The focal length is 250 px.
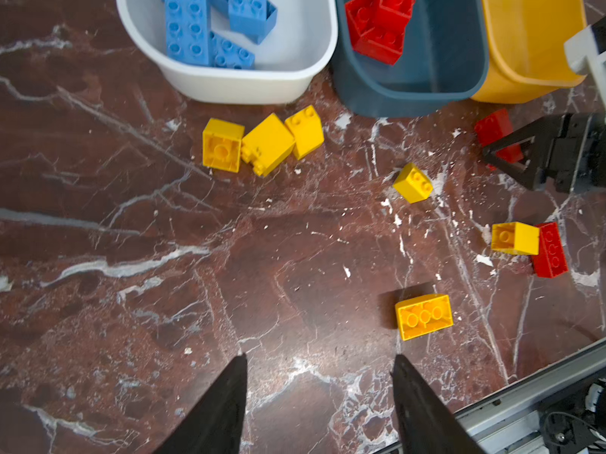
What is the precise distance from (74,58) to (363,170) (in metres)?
0.283

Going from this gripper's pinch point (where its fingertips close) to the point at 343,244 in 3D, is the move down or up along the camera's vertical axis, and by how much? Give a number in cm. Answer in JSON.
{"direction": "up", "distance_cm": 3.2}

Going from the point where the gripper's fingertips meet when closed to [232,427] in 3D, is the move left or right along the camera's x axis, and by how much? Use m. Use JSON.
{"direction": "left", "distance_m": 0.028}

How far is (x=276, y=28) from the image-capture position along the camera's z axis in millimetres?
271

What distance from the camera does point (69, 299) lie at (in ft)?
0.721

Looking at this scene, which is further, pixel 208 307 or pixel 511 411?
pixel 511 411

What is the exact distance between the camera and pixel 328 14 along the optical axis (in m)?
0.220

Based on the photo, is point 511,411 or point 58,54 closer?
point 58,54

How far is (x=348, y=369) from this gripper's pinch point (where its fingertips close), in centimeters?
19.6

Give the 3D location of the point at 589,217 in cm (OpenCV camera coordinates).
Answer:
(44.1, -1.3, 36.2)

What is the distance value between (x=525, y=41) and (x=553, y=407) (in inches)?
18.63

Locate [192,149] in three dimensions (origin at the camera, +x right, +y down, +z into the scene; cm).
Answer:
(-10.4, -6.9, 24.8)

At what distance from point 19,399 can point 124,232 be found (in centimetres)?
13.6

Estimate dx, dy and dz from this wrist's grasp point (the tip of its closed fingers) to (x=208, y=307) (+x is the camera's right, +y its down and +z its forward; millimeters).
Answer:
(-92, 19, 146)

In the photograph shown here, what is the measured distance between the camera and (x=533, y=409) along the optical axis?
0.313 metres

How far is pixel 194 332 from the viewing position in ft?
0.778

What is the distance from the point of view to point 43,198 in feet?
0.727

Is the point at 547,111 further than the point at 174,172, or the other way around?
the point at 547,111

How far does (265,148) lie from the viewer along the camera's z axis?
0.759ft

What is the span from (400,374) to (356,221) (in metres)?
0.205

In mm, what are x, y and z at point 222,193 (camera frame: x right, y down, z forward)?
(-77, -30, 251)

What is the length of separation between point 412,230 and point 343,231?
0.285ft

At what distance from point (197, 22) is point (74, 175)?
15.7 cm

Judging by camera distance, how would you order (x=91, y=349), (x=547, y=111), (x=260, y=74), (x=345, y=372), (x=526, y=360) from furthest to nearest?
(x=547, y=111) → (x=526, y=360) → (x=345, y=372) → (x=91, y=349) → (x=260, y=74)

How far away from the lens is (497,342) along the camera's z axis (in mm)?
307

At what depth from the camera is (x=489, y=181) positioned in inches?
12.78

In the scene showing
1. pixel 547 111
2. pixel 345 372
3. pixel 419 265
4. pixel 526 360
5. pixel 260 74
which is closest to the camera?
pixel 260 74
